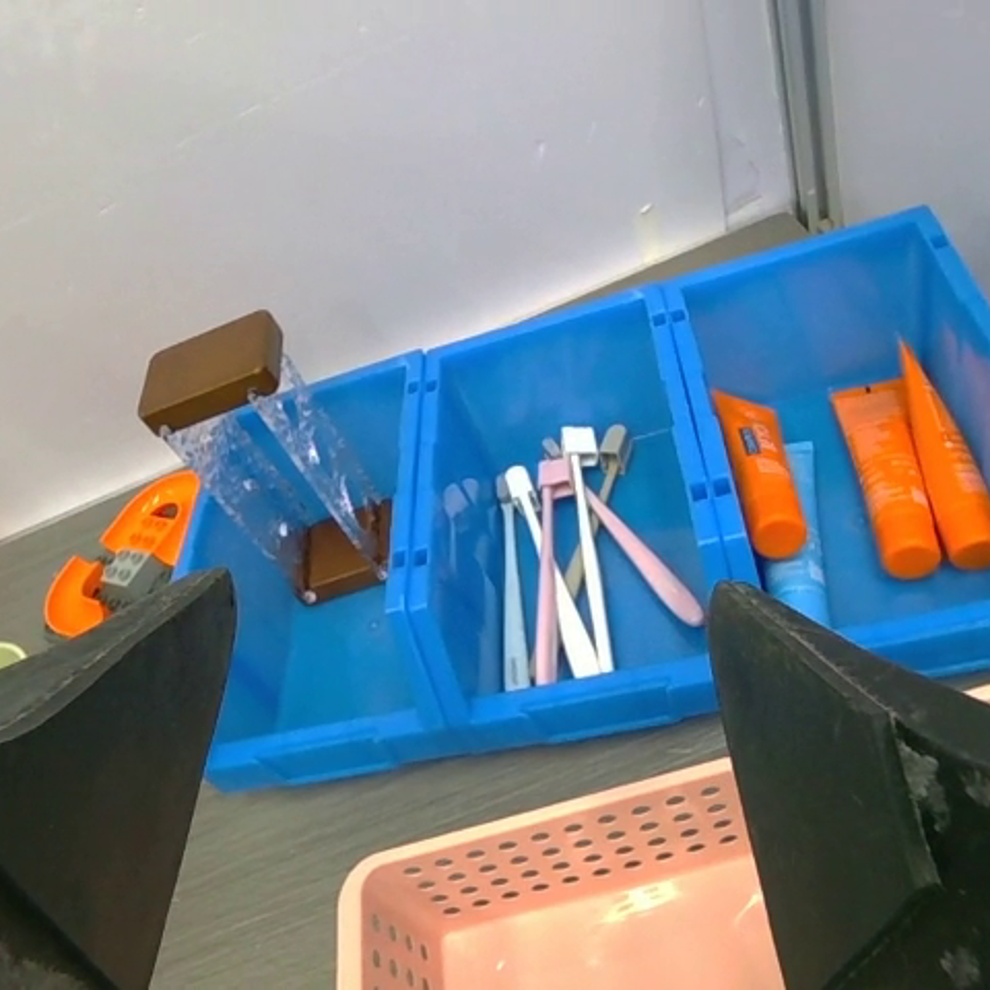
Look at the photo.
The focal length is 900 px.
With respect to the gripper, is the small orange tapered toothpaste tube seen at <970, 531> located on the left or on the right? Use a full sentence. To reach the small orange tapered toothpaste tube seen at <970, 531>, the hand has to go right.
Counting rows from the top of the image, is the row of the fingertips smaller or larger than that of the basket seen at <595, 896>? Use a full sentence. The row number is smaller for the fingertips.
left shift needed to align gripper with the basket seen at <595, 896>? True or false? False
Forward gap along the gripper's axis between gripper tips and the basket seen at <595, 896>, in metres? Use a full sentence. The forward offset of the basket seen at <595, 896> from the gripper's fingertips along the tool axis is 0.040 m.
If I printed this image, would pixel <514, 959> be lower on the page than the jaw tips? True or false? True.
